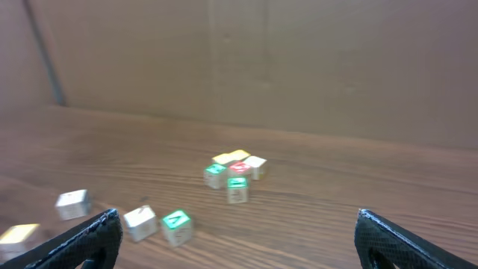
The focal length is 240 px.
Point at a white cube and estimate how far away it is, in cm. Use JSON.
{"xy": [73, 204], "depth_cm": 35.8}
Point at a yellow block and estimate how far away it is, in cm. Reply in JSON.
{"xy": [17, 234], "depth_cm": 30.5}
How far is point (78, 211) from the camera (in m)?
0.366
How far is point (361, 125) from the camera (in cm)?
58.0
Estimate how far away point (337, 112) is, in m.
0.588
